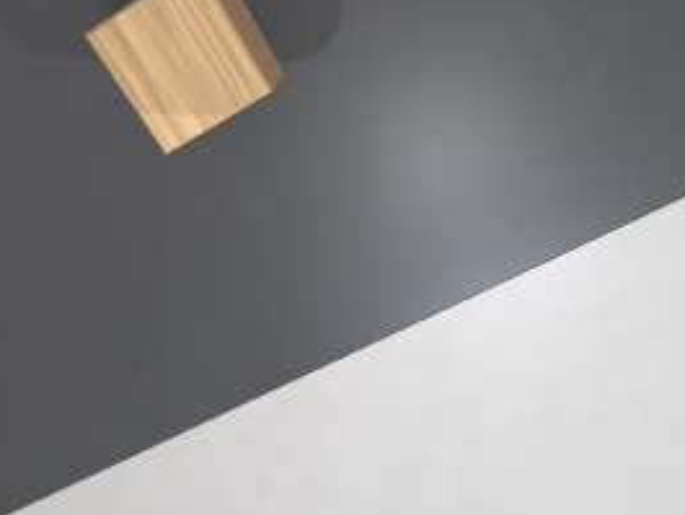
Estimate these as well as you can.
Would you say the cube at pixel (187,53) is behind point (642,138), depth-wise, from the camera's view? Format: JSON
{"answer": false}
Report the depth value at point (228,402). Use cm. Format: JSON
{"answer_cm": 36.8}
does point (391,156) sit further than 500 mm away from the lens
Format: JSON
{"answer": false}
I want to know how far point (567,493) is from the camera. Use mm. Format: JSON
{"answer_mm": 1162}
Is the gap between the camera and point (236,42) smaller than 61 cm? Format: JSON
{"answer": true}
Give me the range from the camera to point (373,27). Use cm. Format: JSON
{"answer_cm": 29.2}
